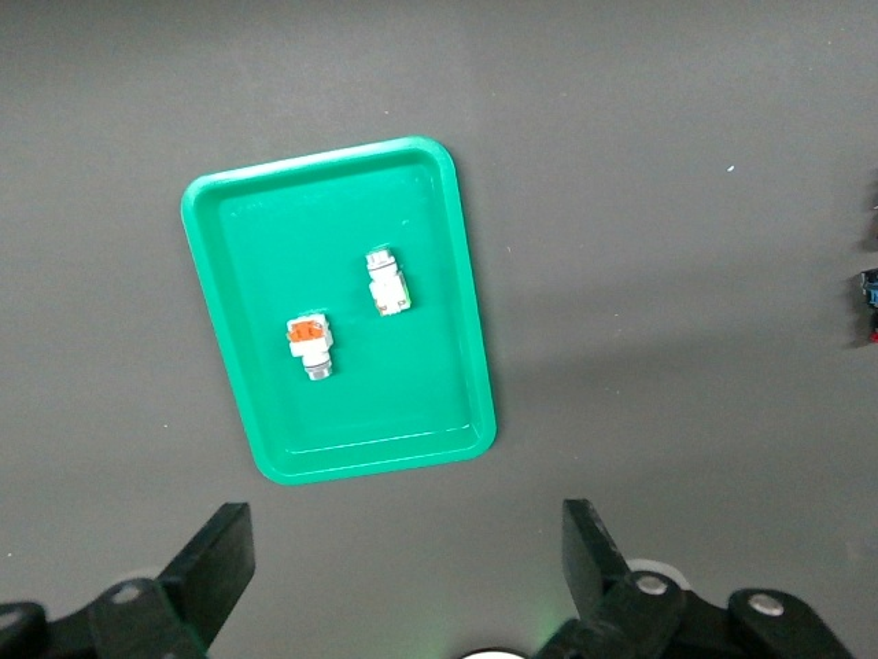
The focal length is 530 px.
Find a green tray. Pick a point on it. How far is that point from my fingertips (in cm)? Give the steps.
Where the fingertips would meet: pixel (409, 536), depth ≈ 16.4 cm
Green tray: pixel (281, 234), depth ≈ 53.3 cm
Ahead = object depth - fingertip depth = 53.3 - 16.4 = 36.9 cm
Right of the fingertips ≈ -15.2 cm
Down from the fingertips ≈ -16.4 cm
Distance = √(ahead² + right² + down²) = √(36.9² + (-15.2)² + (-16.4)²) = 43.1 cm
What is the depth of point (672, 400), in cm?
58.0
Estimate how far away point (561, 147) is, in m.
0.508
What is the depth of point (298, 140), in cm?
50.8
